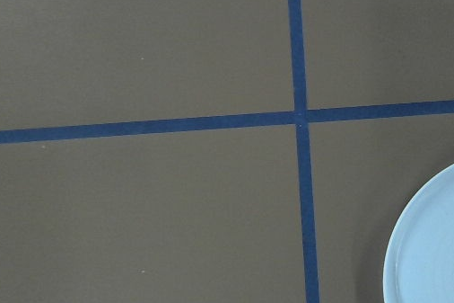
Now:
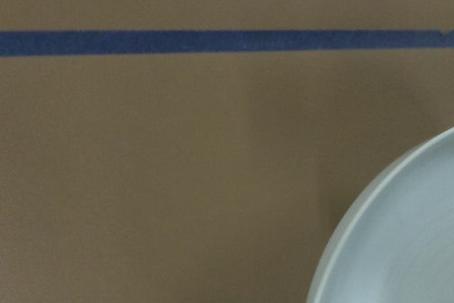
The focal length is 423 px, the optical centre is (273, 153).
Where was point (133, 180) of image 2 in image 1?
[395, 188]
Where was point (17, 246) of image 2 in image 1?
[332, 223]
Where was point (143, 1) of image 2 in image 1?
[402, 85]
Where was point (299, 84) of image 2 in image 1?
out of view
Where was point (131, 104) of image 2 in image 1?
[395, 143]
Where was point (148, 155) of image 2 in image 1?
[404, 173]
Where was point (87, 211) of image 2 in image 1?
[369, 205]
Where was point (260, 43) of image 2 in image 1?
out of view
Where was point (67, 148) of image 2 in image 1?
[360, 168]
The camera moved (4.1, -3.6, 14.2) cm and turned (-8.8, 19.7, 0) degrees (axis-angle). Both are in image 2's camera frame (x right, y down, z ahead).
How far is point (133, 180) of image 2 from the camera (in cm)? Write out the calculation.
Same point in image 1: (395, 188)
Lens distortion: small
Corrected for the turn = (395, 188) rotated by (8.8, -19.7, 0) degrees = (246, 122)
Parallax in x = 246 - 133 = 113 px
Pixels from centre = 246 - 273 = -27 px
Depth = (focal length * move right - pixels from centre * move ahead) / parallax = (423 * 4.1 - (-27) * 14.2) / 113 = (1734.3 - (-383.4)) / 113 = 2117.7 / 113 = 18.7 cm
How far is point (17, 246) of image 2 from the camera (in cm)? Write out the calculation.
Same point in image 1: (332, 223)
Lens distortion: small
Corrected for the turn = (332, 223) rotated by (8.8, -19.7, 0) degrees = (185, 157)
Parallax in x = 185 - 17 = 168 px
Pixels from centre = 185 - 273 = -88 px
Depth = (focal length * move right - pixels from centre * move ahead) / parallax = (423 * 4.1 - (-88) * 14.2) / 168 = (1734.3 - (-1249.6)) / 168 = 2983.9 / 168 = 17.8 cm
